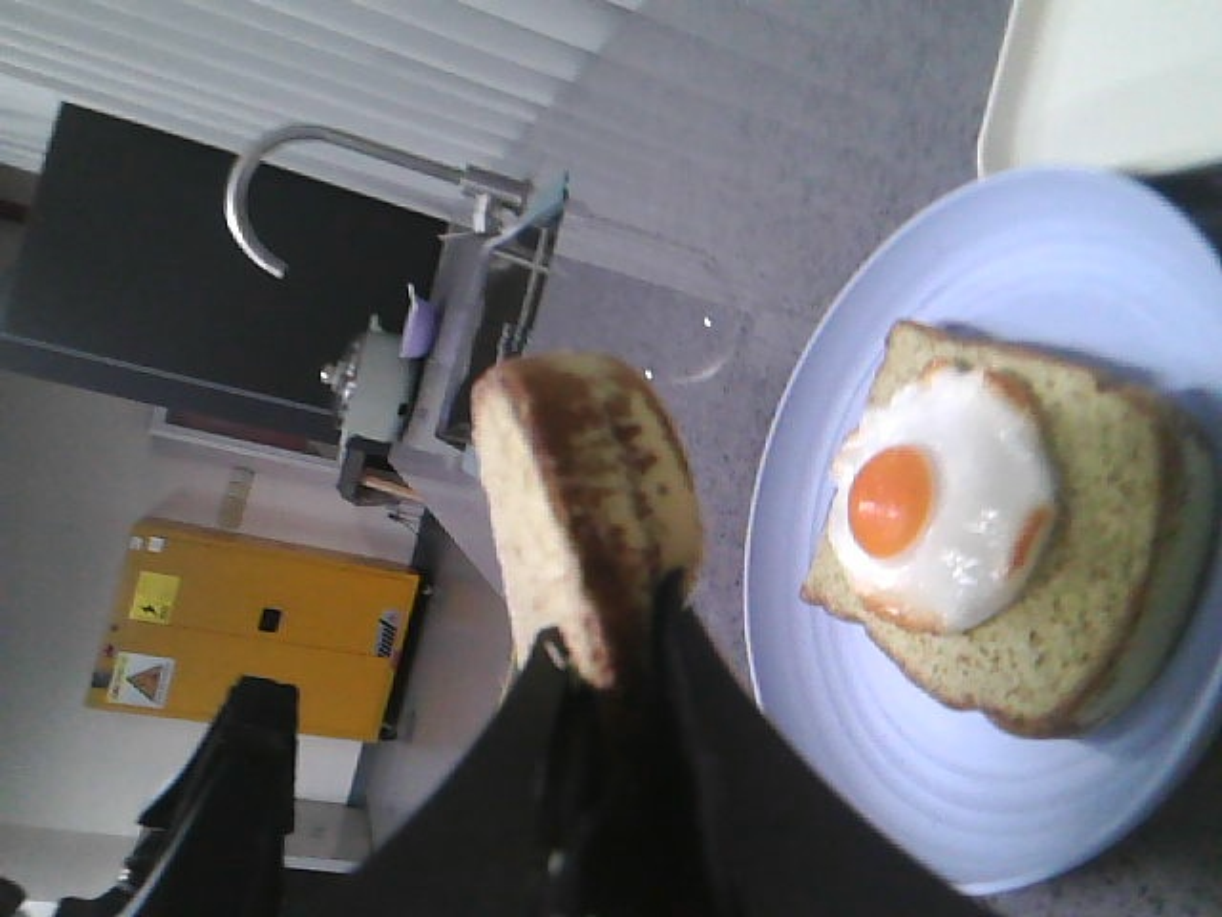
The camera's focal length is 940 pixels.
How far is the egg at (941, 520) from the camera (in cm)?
29.4
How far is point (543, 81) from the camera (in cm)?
120.5
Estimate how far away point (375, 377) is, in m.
1.858
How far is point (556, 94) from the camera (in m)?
1.231
